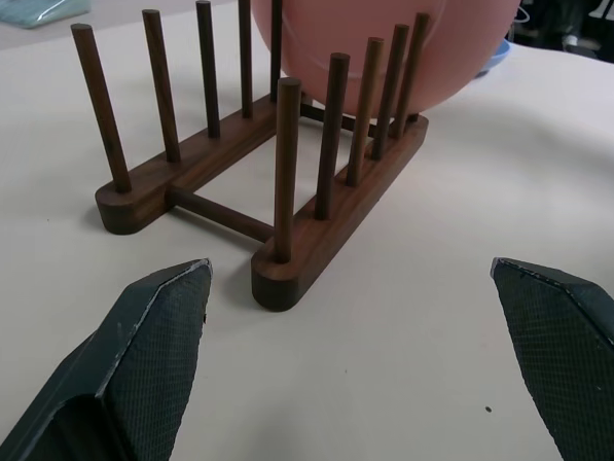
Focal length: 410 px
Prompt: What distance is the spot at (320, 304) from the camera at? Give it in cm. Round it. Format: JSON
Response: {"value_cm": 19}

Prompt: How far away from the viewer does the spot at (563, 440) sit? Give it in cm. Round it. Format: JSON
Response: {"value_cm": 7}

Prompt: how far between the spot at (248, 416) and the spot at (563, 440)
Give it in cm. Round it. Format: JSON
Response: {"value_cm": 10}

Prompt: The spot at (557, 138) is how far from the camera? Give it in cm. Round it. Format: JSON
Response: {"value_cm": 35}

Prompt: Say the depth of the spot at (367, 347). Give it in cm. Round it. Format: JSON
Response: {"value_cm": 17}

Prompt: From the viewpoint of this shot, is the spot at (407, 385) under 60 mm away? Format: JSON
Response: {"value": false}

